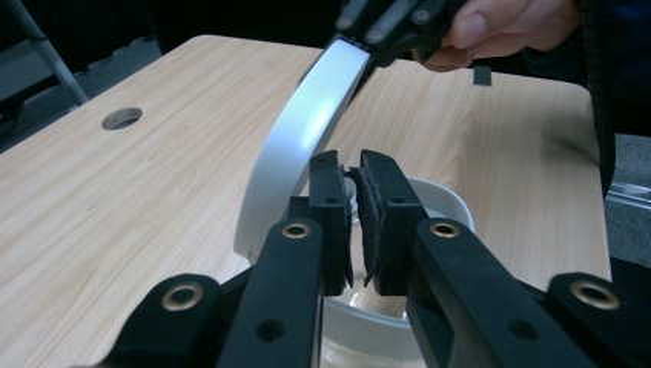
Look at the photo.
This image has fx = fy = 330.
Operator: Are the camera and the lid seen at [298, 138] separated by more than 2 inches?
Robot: yes
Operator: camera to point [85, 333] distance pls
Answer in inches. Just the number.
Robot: 8.9
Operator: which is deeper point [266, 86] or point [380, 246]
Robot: point [266, 86]
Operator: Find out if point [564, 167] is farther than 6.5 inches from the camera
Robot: yes
